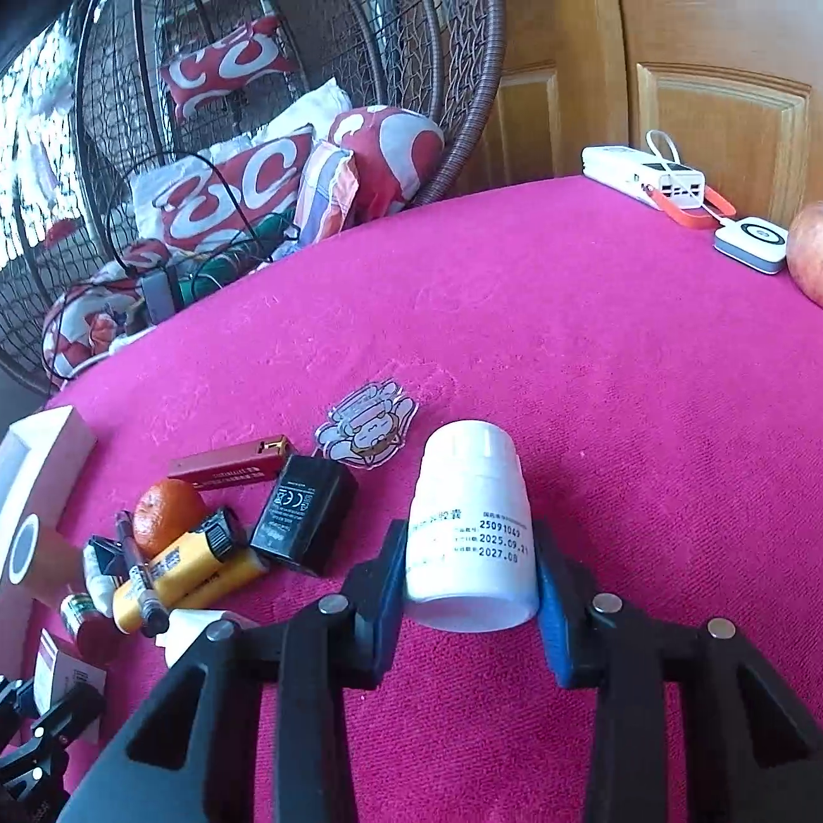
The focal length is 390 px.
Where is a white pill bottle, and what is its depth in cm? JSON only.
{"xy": [471, 561], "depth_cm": 8.9}
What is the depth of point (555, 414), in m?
0.165
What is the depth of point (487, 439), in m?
0.124
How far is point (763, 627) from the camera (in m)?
0.090
